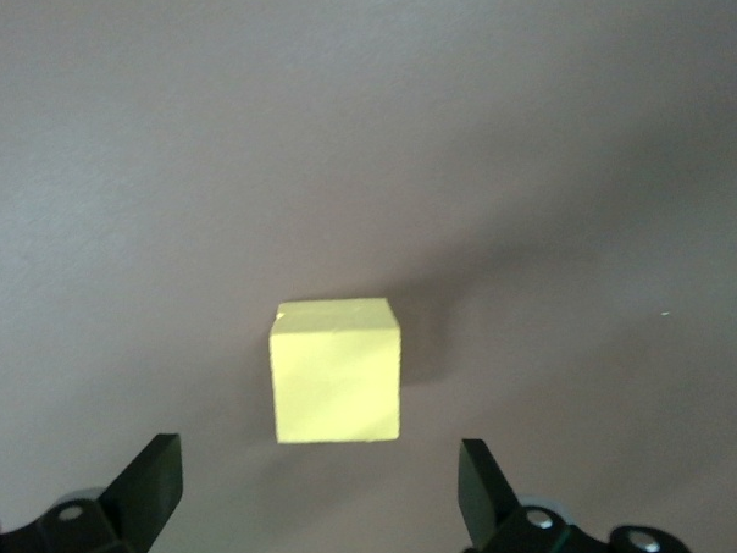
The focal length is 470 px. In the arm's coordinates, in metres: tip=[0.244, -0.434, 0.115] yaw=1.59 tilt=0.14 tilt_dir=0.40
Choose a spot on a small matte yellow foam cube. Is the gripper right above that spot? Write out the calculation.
Small matte yellow foam cube: pixel (334, 348)
Where the gripper would land: (321, 385)
Gap right in the image ~ 0.006 m
Gap up in the image ~ 0.019 m
Image right, in the arm's axes = (cos(yaw), sin(yaw)) = (cos(1.59), sin(1.59)) = (-0.019, 1.000)
Image up, in the arm's axes = (-sin(yaw), cos(yaw)) = (-1.000, -0.019)
Move = gap right * image right + gap up * image up = 0.006 * (-0.019, 1.000) + 0.019 * (-1.000, -0.019) = (-0.019, 0.006) m
New position = tip + move = (0.244, -0.434) + (-0.019, 0.006) = (0.225, -0.428) m
Length of the move = sqrt((-0.019)**2 + 0.006**2) = 0.01992 m
Lined up (within 0.02 m)? 0.01992 < 0.02, so yes
